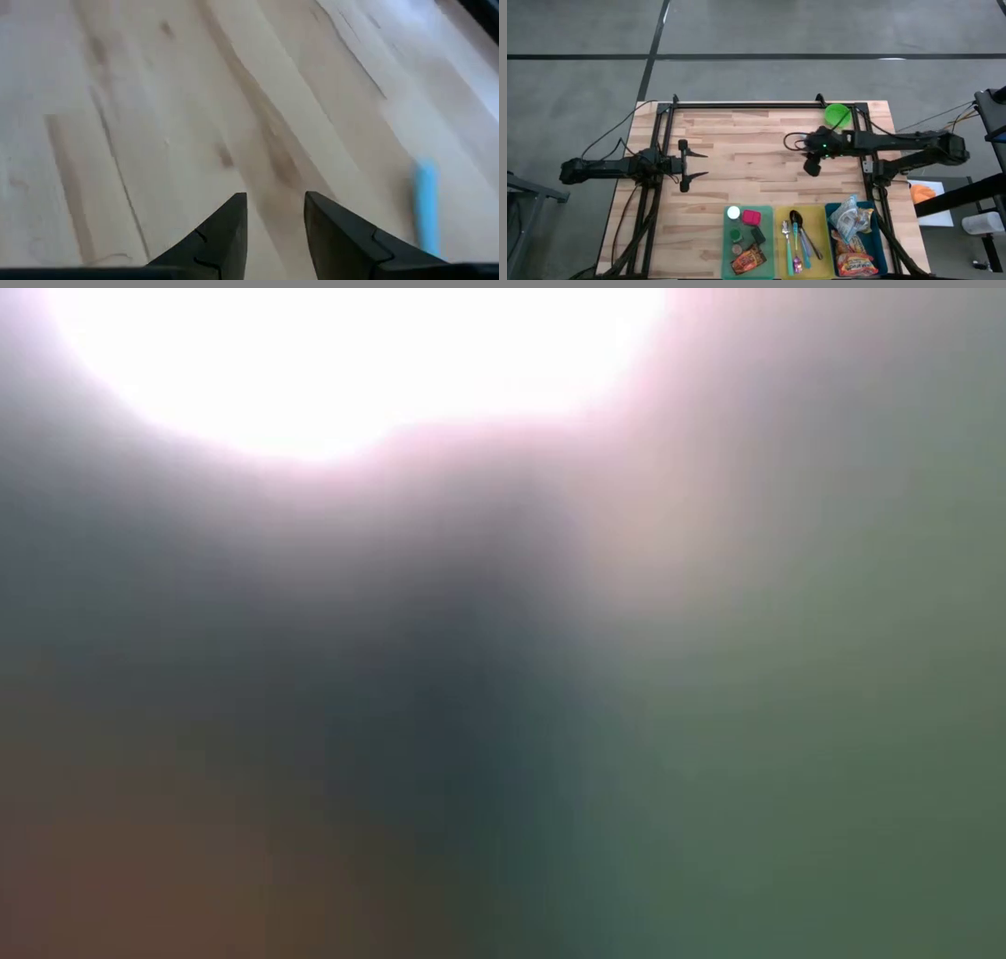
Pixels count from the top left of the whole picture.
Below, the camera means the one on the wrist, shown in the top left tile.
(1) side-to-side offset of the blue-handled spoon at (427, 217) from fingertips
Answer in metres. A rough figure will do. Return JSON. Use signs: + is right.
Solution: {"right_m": 0.13}
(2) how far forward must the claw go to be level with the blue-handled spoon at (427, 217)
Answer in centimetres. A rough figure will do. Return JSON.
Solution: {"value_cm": 10}
